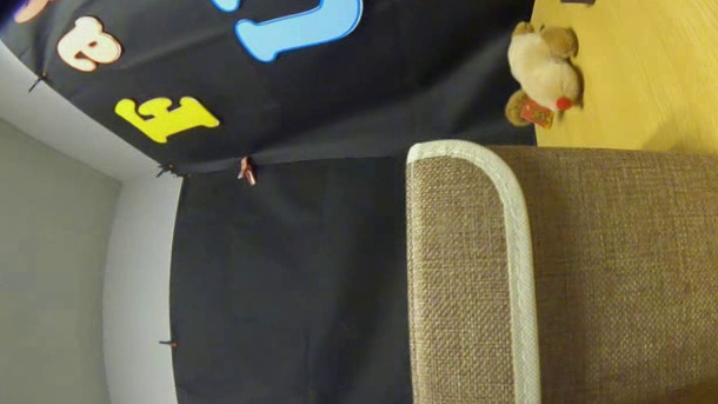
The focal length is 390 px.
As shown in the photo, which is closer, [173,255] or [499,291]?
[499,291]

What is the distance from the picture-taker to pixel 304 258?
1.24 m

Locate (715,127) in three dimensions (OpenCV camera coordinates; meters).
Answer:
(0.195, -0.065, 0.151)

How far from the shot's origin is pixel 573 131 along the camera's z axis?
45.5 centimetres

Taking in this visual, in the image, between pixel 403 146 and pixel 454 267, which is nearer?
pixel 454 267

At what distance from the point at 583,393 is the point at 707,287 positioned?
7.9 centimetres

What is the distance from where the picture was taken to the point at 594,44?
0.34m

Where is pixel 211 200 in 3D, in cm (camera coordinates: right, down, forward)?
(-61.7, -3.3, 153.1)

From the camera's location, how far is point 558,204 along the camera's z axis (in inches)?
5.31

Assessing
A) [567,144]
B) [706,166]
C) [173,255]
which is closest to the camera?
[706,166]

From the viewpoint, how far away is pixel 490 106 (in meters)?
1.03

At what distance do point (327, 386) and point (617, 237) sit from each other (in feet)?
3.66

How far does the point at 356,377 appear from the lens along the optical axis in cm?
101.8

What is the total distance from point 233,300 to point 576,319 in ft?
4.36

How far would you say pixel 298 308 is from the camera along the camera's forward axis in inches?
46.35

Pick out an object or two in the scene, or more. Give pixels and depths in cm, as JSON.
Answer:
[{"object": "small plush toy", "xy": [547, 75], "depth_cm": 41.0}, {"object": "storage box", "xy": [645, 311], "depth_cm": 11.2}]

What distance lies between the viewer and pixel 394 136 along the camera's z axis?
4.055 ft

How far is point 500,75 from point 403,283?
2.320ft
